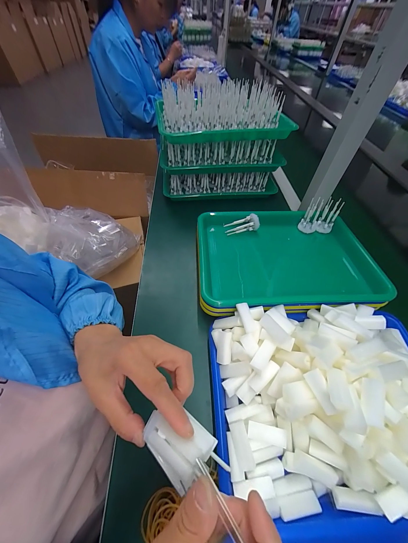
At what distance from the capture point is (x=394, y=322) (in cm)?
35.7

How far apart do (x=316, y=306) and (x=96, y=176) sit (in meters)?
0.895

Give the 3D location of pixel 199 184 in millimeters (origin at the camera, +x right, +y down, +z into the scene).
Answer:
(-15, -265, 632)

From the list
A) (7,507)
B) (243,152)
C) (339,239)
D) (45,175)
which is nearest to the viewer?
(7,507)

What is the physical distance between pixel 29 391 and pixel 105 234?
0.487 metres

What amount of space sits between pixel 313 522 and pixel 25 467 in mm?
289

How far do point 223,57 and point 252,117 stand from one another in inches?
88.72

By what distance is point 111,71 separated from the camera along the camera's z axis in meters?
0.892

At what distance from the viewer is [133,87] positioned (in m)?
0.923

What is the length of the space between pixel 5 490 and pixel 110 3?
1.465 m

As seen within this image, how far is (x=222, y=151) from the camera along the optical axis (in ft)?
1.803

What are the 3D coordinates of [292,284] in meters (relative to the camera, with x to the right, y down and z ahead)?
(0.192, 0.027, 0.449)

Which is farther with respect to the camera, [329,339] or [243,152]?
[243,152]

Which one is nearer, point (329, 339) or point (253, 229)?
point (329, 339)

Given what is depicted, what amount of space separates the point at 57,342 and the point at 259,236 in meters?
0.418

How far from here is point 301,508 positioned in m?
0.228

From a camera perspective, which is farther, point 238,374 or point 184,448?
point 238,374

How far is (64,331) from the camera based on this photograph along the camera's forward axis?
0.255 meters

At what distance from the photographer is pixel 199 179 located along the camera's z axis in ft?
2.020

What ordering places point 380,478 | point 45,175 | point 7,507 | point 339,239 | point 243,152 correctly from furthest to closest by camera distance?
1. point 45,175
2. point 243,152
3. point 339,239
4. point 380,478
5. point 7,507

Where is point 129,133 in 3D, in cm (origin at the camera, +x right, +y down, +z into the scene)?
(-37.6, -69.6, 104.7)

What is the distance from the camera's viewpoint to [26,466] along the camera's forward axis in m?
0.177

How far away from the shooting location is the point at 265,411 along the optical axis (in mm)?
278
